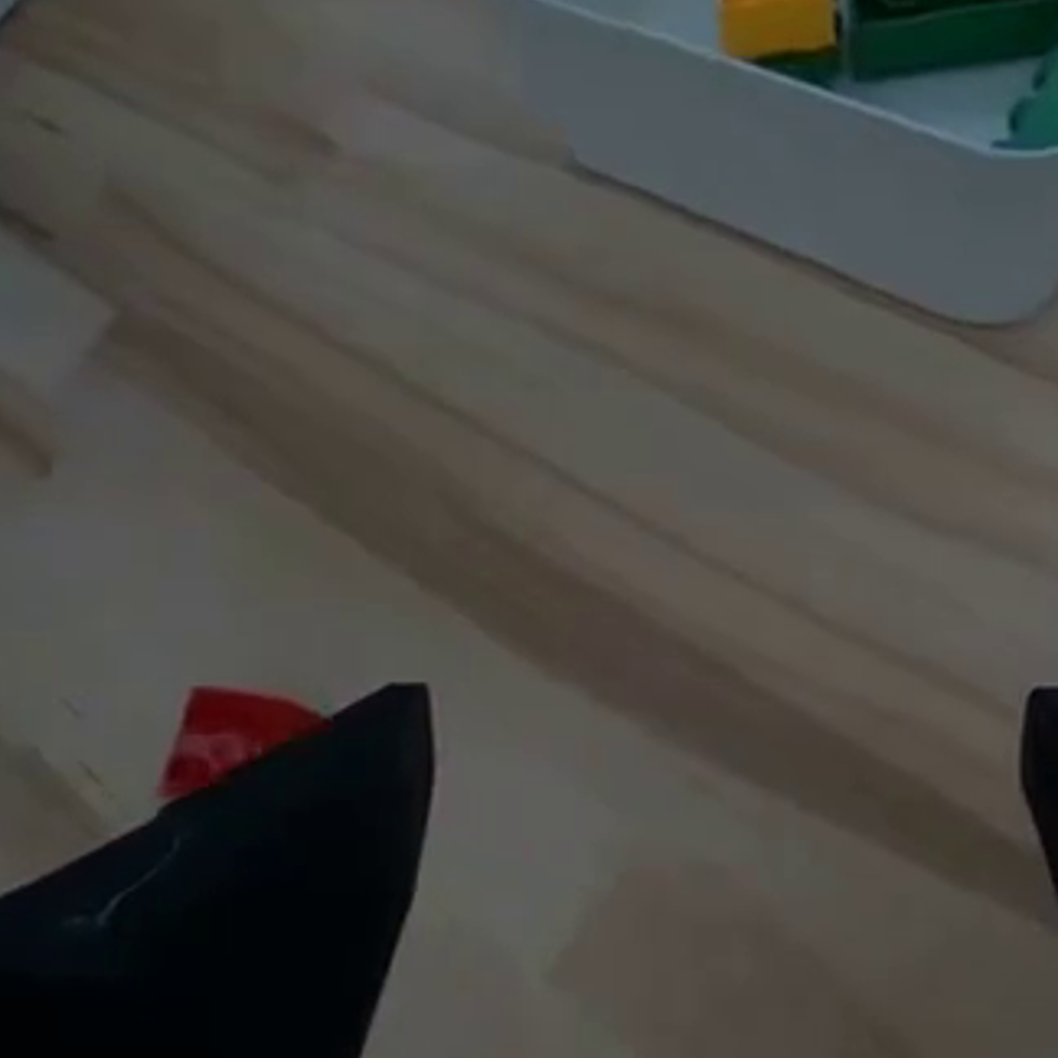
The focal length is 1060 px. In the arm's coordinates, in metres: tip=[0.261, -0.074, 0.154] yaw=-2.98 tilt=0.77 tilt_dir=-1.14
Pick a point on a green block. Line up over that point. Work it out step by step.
Green block: pixel (958, 11)
Where the gripper would land: (852, 864)
Offset right in the image: about 0.050 m
Offset up in the image: about 0.247 m
Image right, in the arm's axes = (cos(yaw), sin(yaw)) = (cos(-2.98), sin(-2.98)) = (-0.987, -0.161)
Image up, in the arm's axes = (-sin(yaw), cos(yaw)) = (0.161, -0.987)
Move = offset right * image right + offset up * image up = 0.050 * (-0.987, -0.161) + 0.247 * (0.161, -0.987) = (-0.010, -0.252) m
New position = tip + move = (0.261, -0.074) + (-0.010, -0.252) = (0.251, -0.326) m
Length of the move = sqrt((-0.010)^2 + (-0.252)^2) = 0.252 m
Lined up before moving (within 0.02 m)? 0.252 >= 0.02, so no
